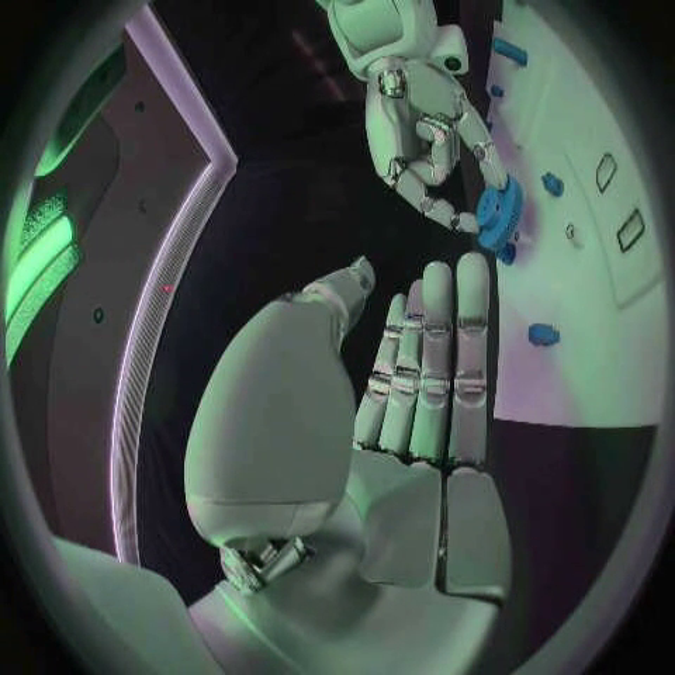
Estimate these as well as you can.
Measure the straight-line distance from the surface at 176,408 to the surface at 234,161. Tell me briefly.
~176 cm
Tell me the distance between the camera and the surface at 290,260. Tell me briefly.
Roughly 88 cm.
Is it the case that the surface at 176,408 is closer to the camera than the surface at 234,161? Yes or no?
Yes.
